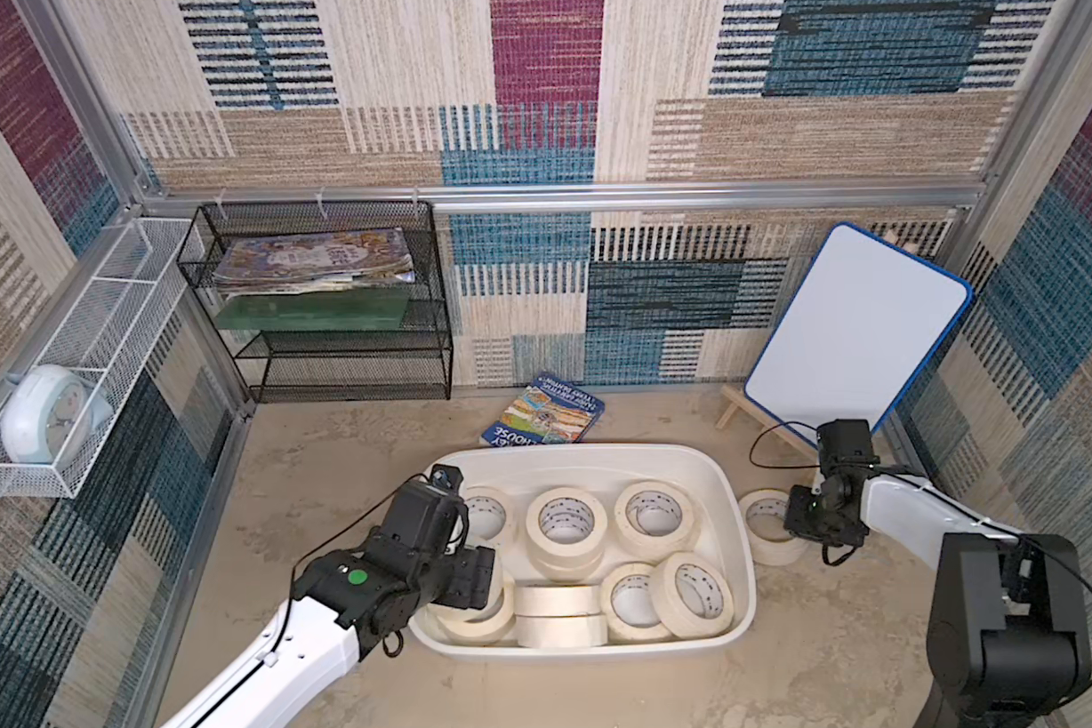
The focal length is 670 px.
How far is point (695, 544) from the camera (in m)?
1.006
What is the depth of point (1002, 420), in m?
0.971
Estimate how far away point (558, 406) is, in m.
1.176
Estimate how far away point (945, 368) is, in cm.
110.8
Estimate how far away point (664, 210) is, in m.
1.019
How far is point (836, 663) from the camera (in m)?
0.909
